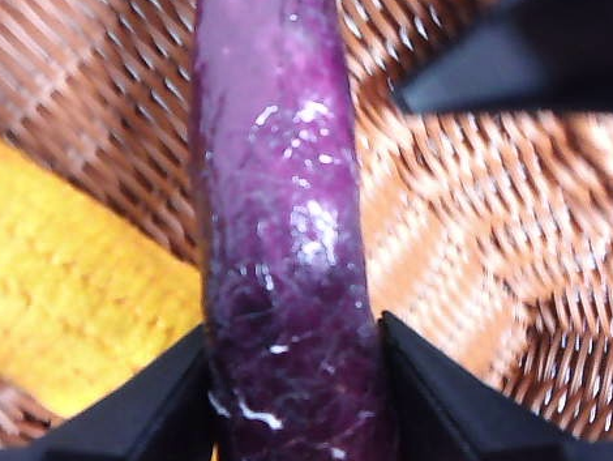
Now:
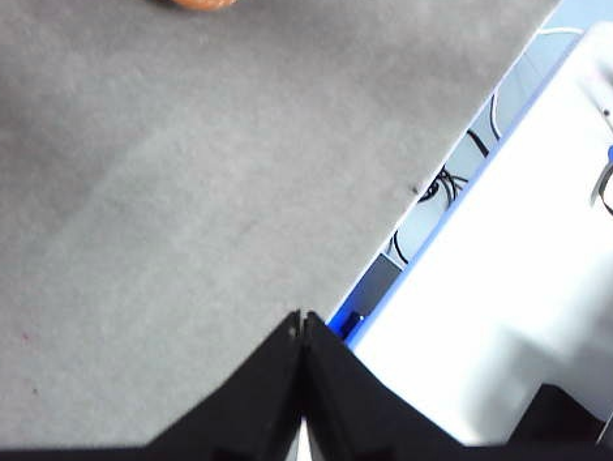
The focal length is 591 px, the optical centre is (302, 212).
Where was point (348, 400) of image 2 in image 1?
on the gripper
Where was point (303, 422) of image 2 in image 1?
on the gripper
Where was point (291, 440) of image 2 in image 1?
on the gripper
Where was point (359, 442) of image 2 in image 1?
on the gripper
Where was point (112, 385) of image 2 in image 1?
out of view
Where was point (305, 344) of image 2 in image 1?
on the gripper
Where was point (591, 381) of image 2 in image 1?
out of view
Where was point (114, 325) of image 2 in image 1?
out of view
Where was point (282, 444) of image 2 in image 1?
on the gripper
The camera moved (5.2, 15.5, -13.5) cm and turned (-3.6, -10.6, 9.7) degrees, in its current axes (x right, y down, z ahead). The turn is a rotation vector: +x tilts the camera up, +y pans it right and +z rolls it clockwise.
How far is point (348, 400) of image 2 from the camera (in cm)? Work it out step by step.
Match in image 1: it moves with the camera, so can't triangulate
Estimated depth ~ 9.1 cm
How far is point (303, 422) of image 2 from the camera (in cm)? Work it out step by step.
Match in image 1: it moves with the camera, so can't triangulate
Estimated depth ~ 12.2 cm
